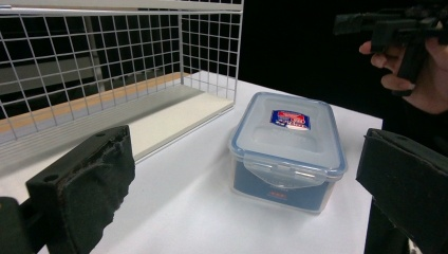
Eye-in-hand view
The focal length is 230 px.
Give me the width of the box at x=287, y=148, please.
Approximately 12.5 centimetres
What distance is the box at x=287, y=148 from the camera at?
Approximately 25.7 centimetres
